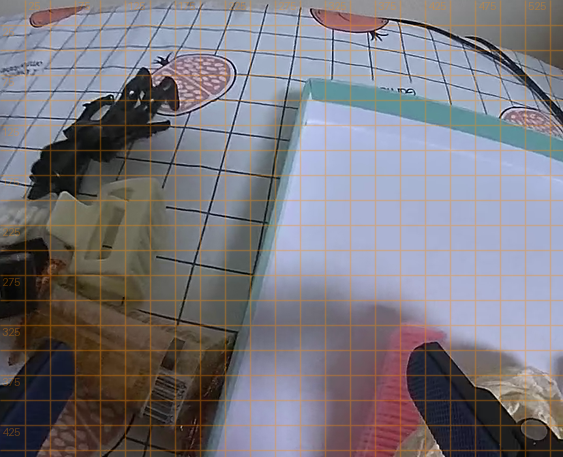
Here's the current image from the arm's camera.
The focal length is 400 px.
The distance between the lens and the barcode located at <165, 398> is 13 cm.
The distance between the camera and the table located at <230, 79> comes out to 26 cm.
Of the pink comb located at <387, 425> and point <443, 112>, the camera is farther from point <443, 112>.
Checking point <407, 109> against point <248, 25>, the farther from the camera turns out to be point <248, 25>.
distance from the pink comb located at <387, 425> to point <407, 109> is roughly 17 cm
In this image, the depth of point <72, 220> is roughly 17 cm.
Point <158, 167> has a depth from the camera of 22 cm.
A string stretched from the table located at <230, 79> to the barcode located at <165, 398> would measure 21 cm.
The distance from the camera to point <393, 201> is 21 cm.
